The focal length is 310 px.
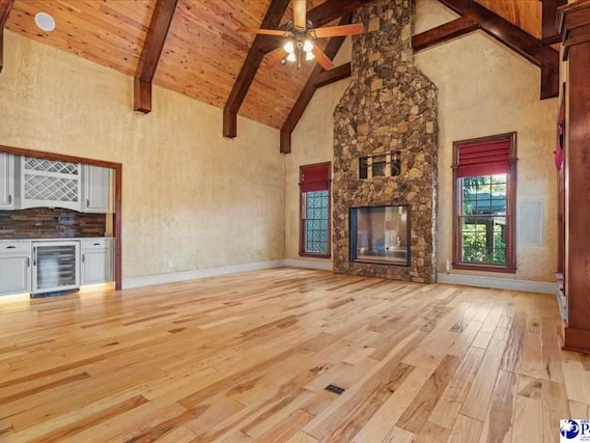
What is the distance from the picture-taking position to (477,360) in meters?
2.35

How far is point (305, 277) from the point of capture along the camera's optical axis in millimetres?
6166

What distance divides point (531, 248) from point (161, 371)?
536 cm

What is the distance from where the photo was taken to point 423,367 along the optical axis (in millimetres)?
2234

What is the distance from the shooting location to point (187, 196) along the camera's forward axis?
6085 millimetres

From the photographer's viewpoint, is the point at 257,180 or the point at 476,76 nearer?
the point at 476,76

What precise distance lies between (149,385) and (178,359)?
1.30 ft

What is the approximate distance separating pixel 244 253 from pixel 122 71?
4171 millimetres

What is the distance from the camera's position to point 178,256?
5.92 meters

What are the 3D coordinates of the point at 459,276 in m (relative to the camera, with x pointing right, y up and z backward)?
(2.90, -0.97, -5.35)

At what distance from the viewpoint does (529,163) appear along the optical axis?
4.77 meters

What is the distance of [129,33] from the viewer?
15.7 ft

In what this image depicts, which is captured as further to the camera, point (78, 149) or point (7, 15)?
point (78, 149)

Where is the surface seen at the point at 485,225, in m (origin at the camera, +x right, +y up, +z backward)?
(3.27, -0.07, -5.21)

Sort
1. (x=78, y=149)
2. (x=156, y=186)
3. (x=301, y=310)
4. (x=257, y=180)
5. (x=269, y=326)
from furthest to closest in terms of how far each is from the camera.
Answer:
(x=257, y=180) → (x=156, y=186) → (x=78, y=149) → (x=301, y=310) → (x=269, y=326)

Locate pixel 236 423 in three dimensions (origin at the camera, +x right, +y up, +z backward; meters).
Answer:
(-0.31, -1.06, -1.61)

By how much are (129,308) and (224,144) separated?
4.05 meters

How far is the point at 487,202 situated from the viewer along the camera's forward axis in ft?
17.0

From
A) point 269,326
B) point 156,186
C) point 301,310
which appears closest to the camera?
point 269,326

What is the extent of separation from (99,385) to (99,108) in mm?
4506

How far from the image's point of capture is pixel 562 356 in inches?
95.5

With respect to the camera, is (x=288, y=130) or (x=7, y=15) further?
(x=288, y=130)

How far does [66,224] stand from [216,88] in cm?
386
